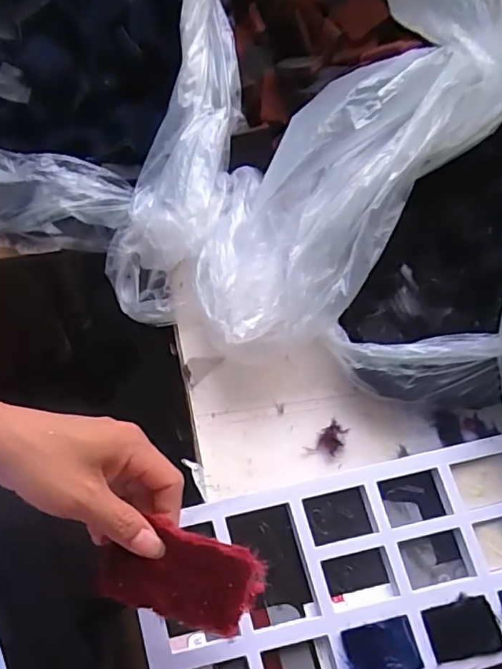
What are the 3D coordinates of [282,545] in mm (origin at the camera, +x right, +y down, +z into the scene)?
(23, 177, 444)

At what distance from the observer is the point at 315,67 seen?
0.623 meters

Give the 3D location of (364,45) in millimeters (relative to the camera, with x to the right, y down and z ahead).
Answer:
(105, -288, 641)

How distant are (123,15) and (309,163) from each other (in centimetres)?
29.8

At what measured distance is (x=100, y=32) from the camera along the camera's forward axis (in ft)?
2.037

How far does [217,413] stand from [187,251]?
0.540ft

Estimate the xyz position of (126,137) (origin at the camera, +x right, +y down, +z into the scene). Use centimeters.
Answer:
(-13.5, -19.7, 58.4)

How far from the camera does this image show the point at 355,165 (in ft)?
1.789

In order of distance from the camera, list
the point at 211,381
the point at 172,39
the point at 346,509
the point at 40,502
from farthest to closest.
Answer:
the point at 172,39
the point at 211,381
the point at 346,509
the point at 40,502

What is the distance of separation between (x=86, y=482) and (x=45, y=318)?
0.932m

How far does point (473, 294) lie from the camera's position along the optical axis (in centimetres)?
57.4

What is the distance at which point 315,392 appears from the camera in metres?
0.558

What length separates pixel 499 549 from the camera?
0.473 meters

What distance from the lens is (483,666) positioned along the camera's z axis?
425 millimetres

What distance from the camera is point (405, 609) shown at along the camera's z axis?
17.04 inches

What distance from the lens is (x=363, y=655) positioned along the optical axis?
0.411 m

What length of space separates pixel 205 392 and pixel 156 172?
225 millimetres

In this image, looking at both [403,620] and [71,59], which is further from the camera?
[71,59]

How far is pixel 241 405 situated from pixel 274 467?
6.8 cm

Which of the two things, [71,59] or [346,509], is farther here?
[71,59]

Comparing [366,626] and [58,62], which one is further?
[58,62]

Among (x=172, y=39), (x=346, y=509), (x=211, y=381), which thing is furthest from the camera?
(x=172, y=39)

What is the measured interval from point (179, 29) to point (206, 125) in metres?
0.123
